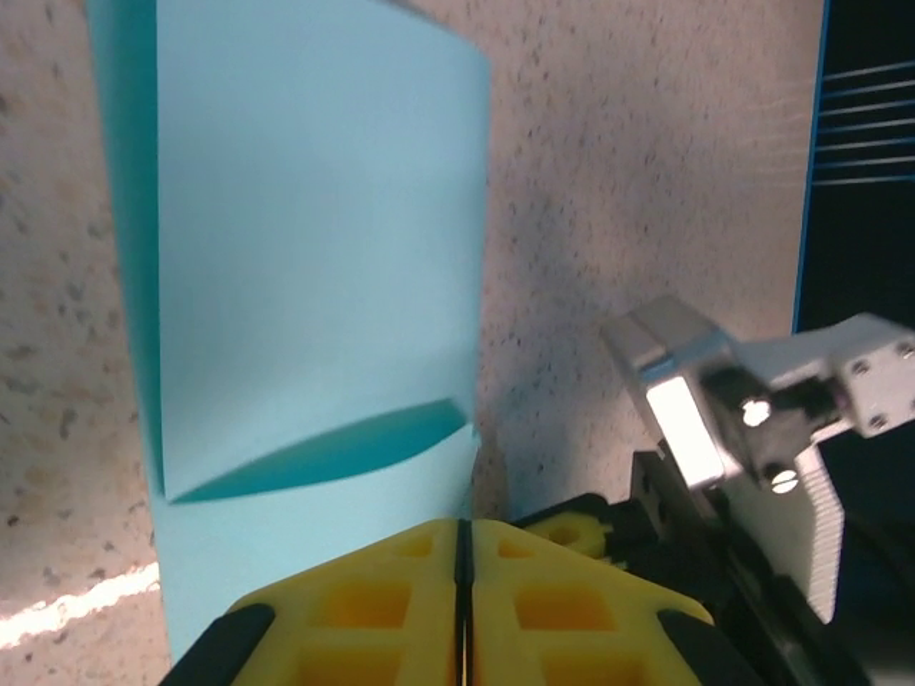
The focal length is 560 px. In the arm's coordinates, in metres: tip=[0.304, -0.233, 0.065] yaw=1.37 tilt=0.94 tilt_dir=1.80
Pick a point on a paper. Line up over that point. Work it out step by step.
Paper: pixel (296, 142)
Where the gripper would land: (284, 473)
Gap right in the image: about 0.006 m
Gap up in the image: about 0.074 m
Image right, in the arm's axes = (cos(yaw), sin(yaw)) = (cos(1.37), sin(1.37)) = (0.199, 0.980)
Image up, in the arm's axes = (-sin(yaw), cos(yaw)) = (-0.980, 0.199)
Move = gap right * image right + gap up * image up = 0.006 * (0.199, 0.980) + 0.074 * (-0.980, 0.199) = (-0.071, 0.021) m
New position = tip + move = (0.304, -0.233) + (-0.071, 0.021) = (0.233, -0.212) m
Length of the move = sqrt((-0.071)^2 + 0.021^2) = 0.074 m
Already lined up (within 0.02 m)? 0.074 >= 0.02, so no
